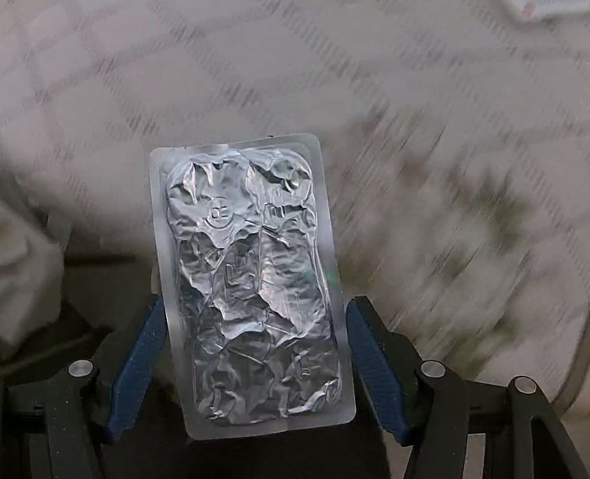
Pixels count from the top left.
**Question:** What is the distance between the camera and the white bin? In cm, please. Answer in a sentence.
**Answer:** I don't see the white bin anywhere in the frame.

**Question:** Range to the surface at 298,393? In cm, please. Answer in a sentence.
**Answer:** From where the picture was taken, the surface at 298,393 is about 12 cm away.

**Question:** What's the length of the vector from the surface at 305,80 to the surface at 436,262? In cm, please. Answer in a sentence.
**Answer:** From the surface at 305,80 to the surface at 436,262 it is 12 cm.

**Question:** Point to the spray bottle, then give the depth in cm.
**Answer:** I can't tell, because I don't see any spray bottle.

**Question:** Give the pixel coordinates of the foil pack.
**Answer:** 253,286

